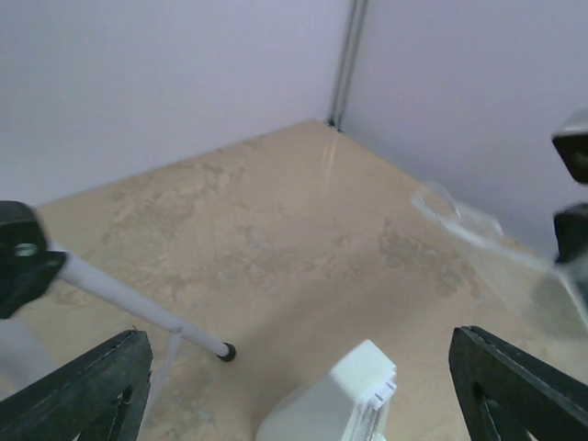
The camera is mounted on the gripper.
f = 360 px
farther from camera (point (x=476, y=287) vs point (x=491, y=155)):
point (x=491, y=155)
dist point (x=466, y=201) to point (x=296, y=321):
48.8 cm
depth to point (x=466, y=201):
74.9 cm
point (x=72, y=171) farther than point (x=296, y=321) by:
10.6 cm
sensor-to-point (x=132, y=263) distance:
49.8 cm
